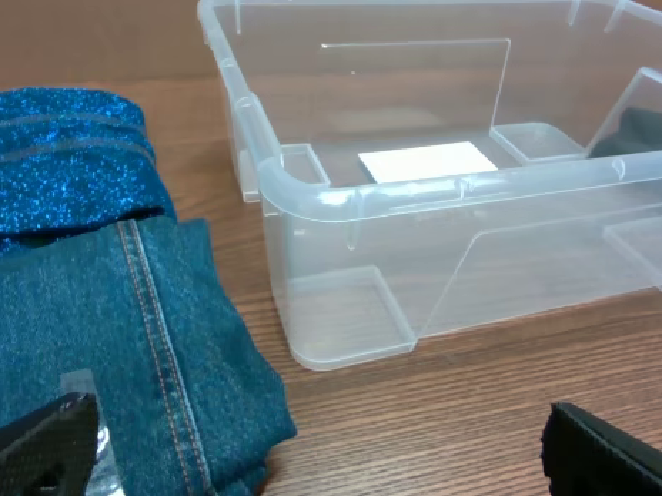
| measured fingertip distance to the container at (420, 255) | 14 centimetres |
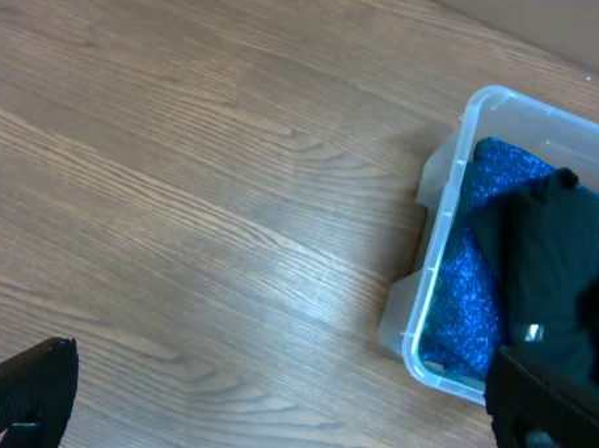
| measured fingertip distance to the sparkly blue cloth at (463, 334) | 31 centimetres |
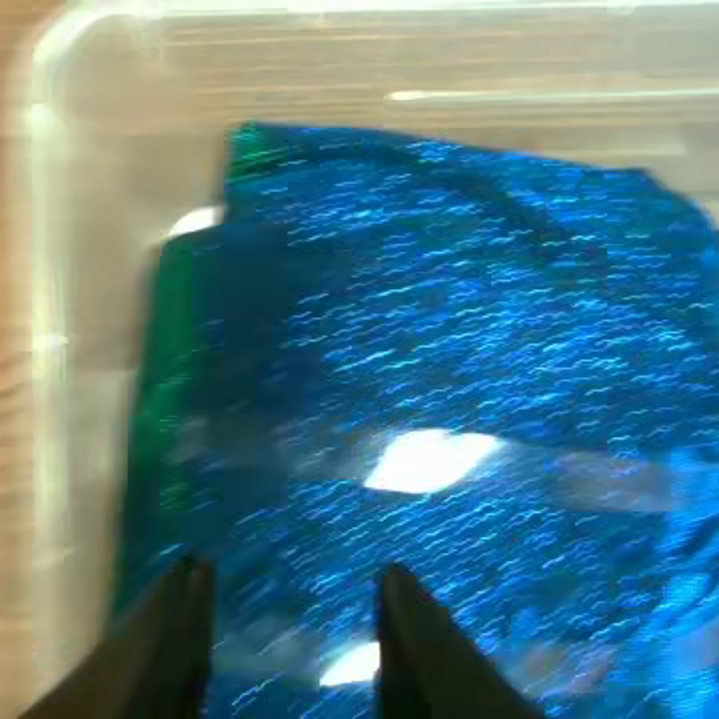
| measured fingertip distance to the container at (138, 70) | 28 centimetres |
